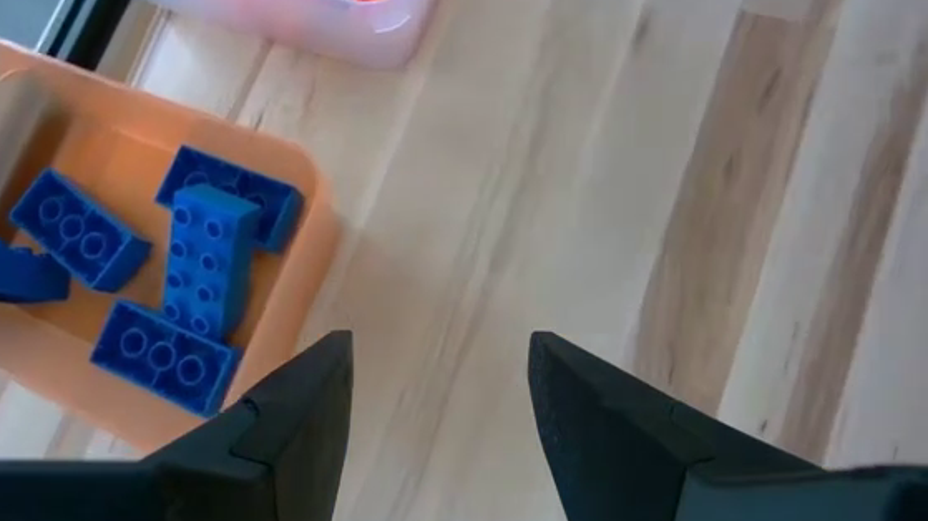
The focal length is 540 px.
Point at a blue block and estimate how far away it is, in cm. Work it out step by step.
Pixel: (82, 234)
Opposite edges: (25, 193), (132, 275)
Size in the image = √((132 - 25)² + (275 - 193)²) = 135 px
Actual size ≈ 6.8 cm
Distance = focal length · actual size / size in the image = 540 · 6.8 / 135 = 27.2 cm
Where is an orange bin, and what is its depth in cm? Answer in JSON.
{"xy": [25, 113], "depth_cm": 27.6}
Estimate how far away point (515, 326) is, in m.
0.256
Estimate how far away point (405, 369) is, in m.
0.260
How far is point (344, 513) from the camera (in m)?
0.253
